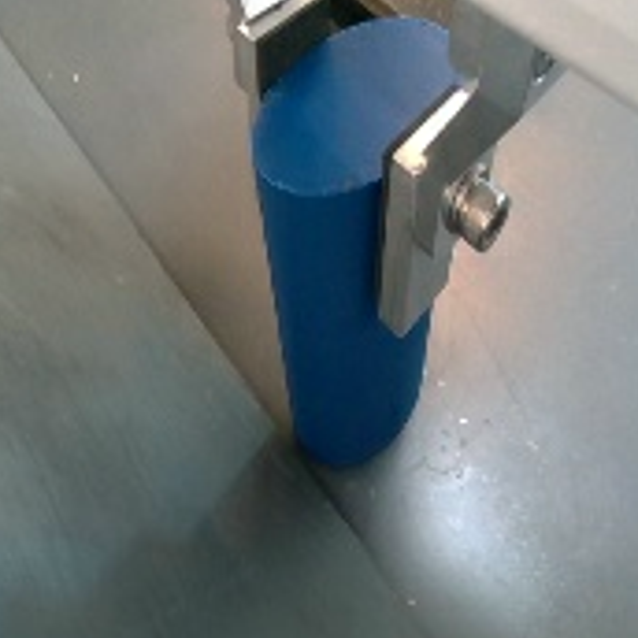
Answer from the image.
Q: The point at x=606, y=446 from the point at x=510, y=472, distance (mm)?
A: 35 millimetres
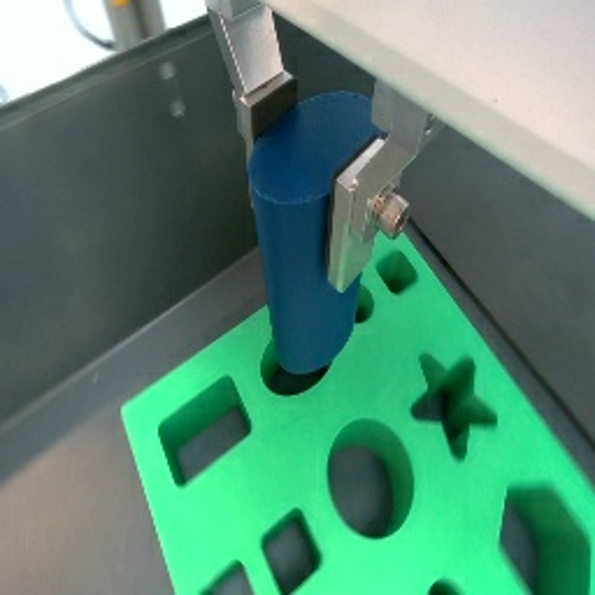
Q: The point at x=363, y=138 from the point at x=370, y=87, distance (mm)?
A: 235 millimetres
